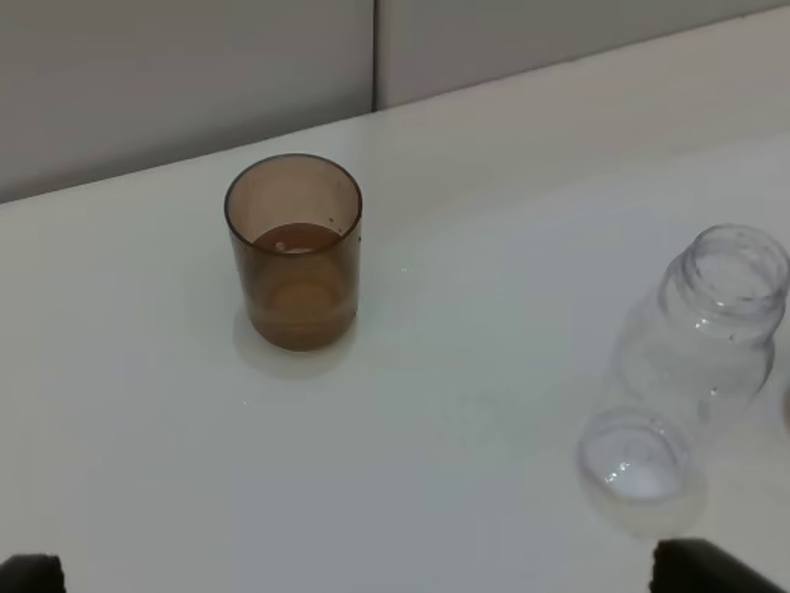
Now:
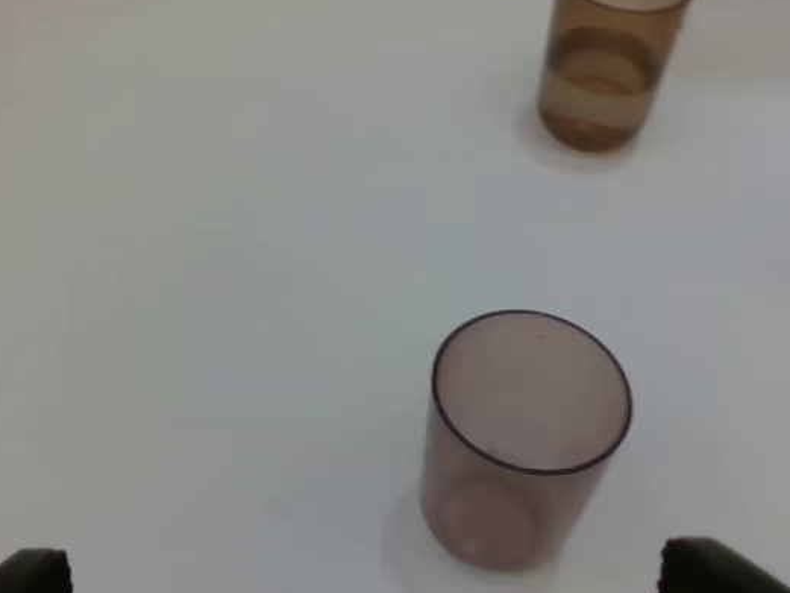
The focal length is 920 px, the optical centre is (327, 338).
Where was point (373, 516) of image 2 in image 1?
out of view
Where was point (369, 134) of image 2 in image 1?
[46, 416]
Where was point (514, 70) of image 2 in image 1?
[183, 277]
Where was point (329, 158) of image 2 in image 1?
[9, 466]
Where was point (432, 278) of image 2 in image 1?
[155, 592]
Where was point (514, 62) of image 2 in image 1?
[181, 267]
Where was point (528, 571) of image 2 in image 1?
out of view
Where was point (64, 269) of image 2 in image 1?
out of view
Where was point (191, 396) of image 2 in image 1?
out of view
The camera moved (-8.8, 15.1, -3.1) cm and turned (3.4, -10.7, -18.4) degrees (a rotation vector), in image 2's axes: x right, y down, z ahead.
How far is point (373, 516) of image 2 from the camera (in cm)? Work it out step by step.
Same point in image 1: out of view, so can't triangulate
Estimated depth ≈ 37.0 cm
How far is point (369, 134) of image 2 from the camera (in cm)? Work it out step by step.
Same point in image 1: (46, 416)
Lens distortion: small
Without the rotation = (46, 416) rotated by (-3.4, 10.7, 18.4) degrees = (204, 403)
Parallax in y = 403 − 134 = 269 px
Pixels from centre = 403 − 338 = 65 px
Depth = (focal length × move down − pixels from centre × move ahead) / parallax = (920 × 15.1 − 65 × (-3.1)) / 269 = (13892 − (-201.5)) / 269 = 14093.5 / 269 = 52.4 cm
